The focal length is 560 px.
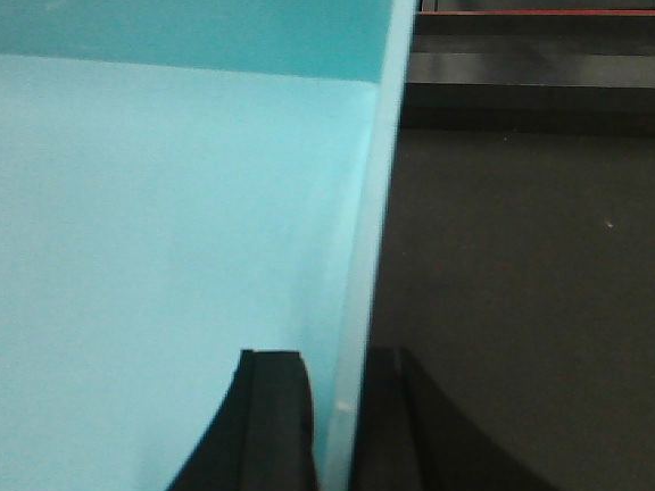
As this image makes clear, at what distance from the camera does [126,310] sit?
190 millimetres

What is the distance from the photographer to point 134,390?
0.178 metres

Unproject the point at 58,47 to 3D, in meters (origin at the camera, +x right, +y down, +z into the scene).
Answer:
(-0.108, -0.080, 0.224)

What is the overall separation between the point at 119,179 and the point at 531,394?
0.444 meters

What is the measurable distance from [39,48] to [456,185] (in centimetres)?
58.7

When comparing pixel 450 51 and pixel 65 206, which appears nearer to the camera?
pixel 65 206

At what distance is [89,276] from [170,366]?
0.045 m

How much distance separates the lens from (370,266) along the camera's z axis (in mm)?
116

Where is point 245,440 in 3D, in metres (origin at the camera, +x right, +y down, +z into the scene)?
(-0.012, 0.029, 0.084)

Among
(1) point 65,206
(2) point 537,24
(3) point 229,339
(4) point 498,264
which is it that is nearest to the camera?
(3) point 229,339

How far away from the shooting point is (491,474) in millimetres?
74

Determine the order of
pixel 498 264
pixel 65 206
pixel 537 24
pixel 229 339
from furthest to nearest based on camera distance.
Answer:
pixel 537 24 → pixel 498 264 → pixel 65 206 → pixel 229 339

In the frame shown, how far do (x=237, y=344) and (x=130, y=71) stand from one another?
0.400 feet

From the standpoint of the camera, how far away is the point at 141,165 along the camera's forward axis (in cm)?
20.9

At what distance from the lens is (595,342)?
22.04 inches

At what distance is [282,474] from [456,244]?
2.004ft

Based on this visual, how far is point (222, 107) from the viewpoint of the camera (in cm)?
21.6

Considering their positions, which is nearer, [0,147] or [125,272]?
[125,272]

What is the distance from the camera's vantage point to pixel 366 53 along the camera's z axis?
0.203 m

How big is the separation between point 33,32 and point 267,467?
0.210 meters

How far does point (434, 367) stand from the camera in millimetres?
553

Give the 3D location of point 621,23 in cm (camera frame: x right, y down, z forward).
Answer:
(44.7, -33.9, 86.1)
